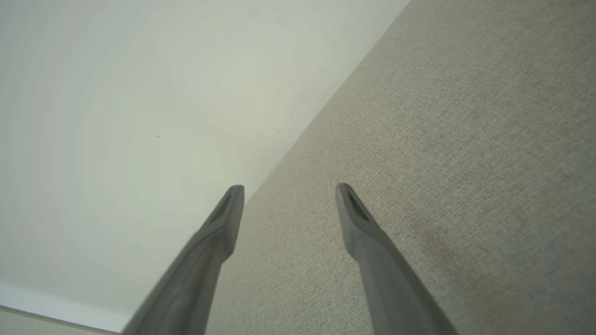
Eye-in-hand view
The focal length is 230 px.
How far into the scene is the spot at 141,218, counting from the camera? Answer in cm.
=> 74.4
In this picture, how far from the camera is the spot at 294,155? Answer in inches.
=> 15.9
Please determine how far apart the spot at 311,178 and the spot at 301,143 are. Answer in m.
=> 0.127
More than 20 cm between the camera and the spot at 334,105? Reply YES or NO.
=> YES
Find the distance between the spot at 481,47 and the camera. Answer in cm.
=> 18.2
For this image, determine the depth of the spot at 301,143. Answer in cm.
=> 40.8
